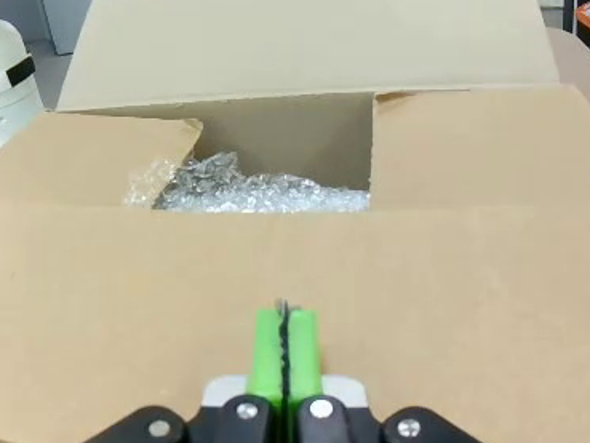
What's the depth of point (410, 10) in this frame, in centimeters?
35.9 centimeters or so.
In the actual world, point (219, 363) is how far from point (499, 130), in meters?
That's roughly 0.188 meters.
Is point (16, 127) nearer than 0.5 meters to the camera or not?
No
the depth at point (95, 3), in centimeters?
About 41.0 centimeters.
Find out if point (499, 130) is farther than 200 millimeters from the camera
Yes
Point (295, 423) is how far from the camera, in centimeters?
11.0 centimeters from the camera.
